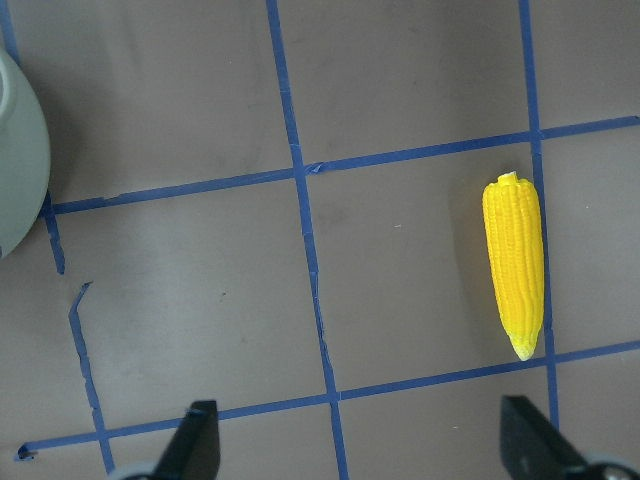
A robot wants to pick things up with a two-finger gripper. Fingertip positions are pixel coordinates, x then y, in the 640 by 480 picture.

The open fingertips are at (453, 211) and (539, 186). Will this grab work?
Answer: No

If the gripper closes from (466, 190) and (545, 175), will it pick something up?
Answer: No

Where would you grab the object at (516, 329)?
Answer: [[472, 271], [548, 251]]

